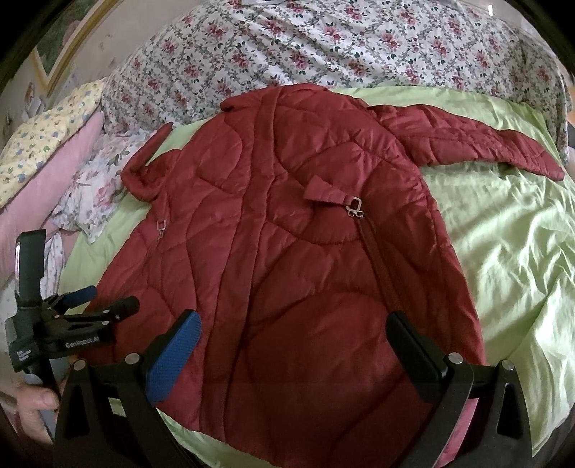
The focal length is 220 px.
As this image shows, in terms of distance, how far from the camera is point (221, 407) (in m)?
0.174

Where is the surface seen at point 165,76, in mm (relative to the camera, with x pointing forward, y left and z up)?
(406, 353, 479)

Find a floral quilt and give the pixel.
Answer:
(323, 46)

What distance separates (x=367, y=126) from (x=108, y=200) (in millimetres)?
699

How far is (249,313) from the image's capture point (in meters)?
0.236

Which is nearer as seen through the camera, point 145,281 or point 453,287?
point 453,287

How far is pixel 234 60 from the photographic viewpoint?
393 millimetres

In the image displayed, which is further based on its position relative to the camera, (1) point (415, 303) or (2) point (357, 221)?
(2) point (357, 221)

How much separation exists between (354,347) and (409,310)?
6.7 centimetres

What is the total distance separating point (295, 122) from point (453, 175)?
28.4 cm

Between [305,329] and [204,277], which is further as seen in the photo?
[204,277]

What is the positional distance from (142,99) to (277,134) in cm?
53.2

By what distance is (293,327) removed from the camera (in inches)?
8.02

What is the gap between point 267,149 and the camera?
13.65 inches

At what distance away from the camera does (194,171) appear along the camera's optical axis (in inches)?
14.57

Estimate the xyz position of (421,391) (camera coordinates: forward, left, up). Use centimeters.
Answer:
(6.2, -5.1, -5.7)

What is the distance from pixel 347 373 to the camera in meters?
0.161

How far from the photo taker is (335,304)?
0.208 metres
